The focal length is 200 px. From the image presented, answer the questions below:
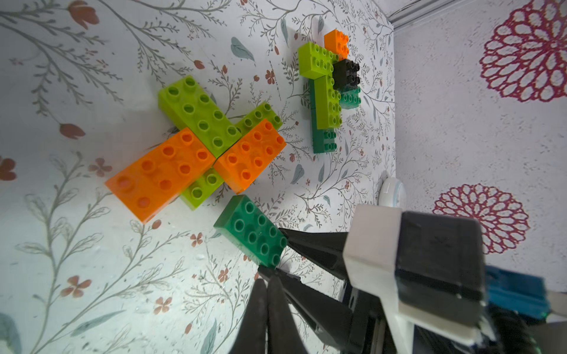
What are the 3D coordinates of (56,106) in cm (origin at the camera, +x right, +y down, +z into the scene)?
(-13.3, -4.0, 12.3)

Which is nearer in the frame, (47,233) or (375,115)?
(47,233)

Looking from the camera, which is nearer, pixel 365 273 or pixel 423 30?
pixel 365 273

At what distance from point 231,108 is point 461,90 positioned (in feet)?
2.100

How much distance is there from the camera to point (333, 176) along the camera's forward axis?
0.337 metres

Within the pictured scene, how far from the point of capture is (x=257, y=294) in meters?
0.080

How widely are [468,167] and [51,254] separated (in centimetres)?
77.2

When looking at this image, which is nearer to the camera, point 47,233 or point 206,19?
point 47,233

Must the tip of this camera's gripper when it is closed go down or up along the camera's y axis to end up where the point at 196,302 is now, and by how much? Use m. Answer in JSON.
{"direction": "down", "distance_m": 0.060}

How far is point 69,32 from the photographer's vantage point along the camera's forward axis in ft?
0.415

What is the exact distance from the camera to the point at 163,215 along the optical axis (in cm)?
16.3

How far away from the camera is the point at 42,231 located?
12.0 cm

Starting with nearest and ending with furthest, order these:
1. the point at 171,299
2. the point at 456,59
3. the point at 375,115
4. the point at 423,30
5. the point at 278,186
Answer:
the point at 171,299 → the point at 278,186 → the point at 375,115 → the point at 456,59 → the point at 423,30

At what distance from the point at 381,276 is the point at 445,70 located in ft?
2.285

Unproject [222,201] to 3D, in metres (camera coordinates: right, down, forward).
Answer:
(-0.047, 0.025, 0.198)

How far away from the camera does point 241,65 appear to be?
0.698ft

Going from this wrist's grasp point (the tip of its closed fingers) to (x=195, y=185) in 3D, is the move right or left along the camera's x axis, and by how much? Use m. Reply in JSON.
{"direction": "left", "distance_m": 0.058}

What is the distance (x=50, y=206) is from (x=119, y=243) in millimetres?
44

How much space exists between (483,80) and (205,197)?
705 millimetres

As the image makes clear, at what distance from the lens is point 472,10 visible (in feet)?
1.602

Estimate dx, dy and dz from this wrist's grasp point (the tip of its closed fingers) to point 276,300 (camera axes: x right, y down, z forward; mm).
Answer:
(3, -5, -19)

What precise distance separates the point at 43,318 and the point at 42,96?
128mm

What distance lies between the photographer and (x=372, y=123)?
0.460m

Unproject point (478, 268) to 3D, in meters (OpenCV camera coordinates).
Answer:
(0.069, 0.029, 0.065)

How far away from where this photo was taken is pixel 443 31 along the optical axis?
1.739ft

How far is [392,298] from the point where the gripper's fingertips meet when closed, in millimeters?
53

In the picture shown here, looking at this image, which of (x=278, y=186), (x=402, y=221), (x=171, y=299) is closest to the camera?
(x=402, y=221)
